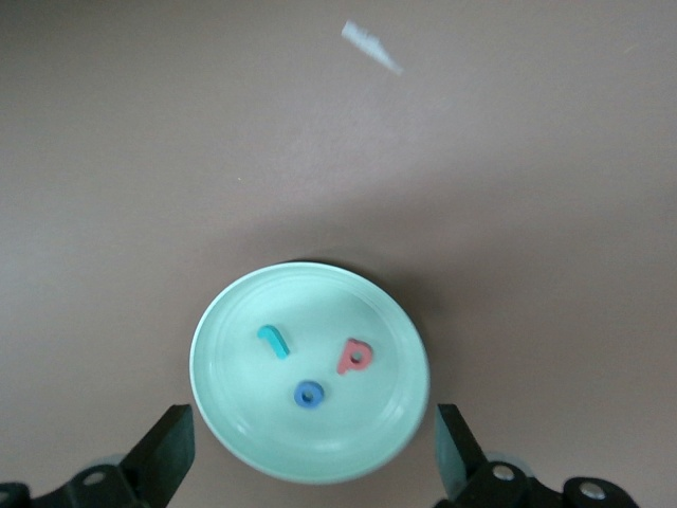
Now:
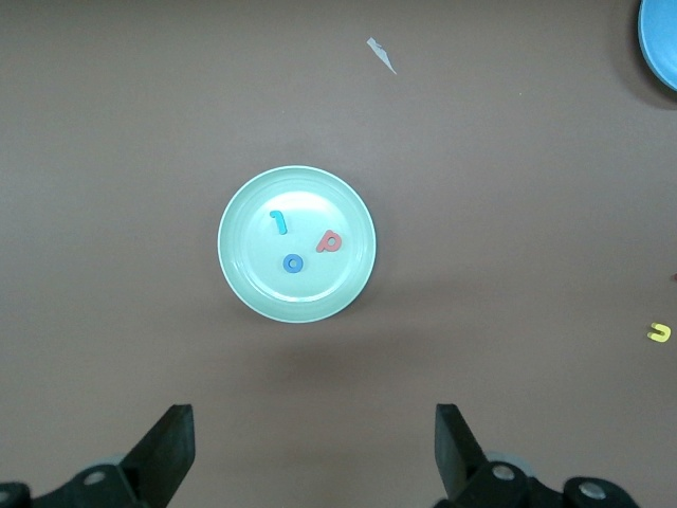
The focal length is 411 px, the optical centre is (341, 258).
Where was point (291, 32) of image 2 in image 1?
[220, 49]
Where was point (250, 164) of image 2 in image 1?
[212, 266]
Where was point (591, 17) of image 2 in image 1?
out of view
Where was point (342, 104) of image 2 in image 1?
[326, 143]
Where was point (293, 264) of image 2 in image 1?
[309, 395]
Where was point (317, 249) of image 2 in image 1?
[340, 368]
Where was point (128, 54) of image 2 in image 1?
[3, 149]
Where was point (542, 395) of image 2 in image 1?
out of view
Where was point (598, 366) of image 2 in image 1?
out of view
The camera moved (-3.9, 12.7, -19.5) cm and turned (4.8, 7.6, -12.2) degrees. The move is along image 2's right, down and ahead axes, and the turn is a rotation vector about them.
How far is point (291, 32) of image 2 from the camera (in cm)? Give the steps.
In image 1: (220, 49)
Lens distortion: small
Corrected for the turn = (220, 49) rotated by (-4.8, -7.6, 12.2) degrees = (209, 57)
Shift in x = 209 − 291 = -82 px
Pixels from centre = 209 − 341 = -132 px
Depth = (focal length × move right − pixels from centre × move ahead) / shift = (411 × (-3.9) − (-132) × (-19.5)) / (-82) = (-1602.9 − 2574) / (-82) = -4176.9 / (-82) = 50.9 cm
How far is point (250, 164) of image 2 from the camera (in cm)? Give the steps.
In image 1: (212, 266)
Lens distortion: small
Corrected for the turn = (212, 266) rotated by (-4.8, -7.6, 12.2) degrees = (147, 267)
Shift in x = 147 − 250 = -103 px
Pixels from centre = 147 − 341 = -194 px
Depth = (focal length × move right − pixels from centre × move ahead) / shift = (411 × (-3.9) − (-194) × (-19.5)) / (-103) = (-1602.9 − 3783) / (-103) = -5385.9 / (-103) = 52.3 cm
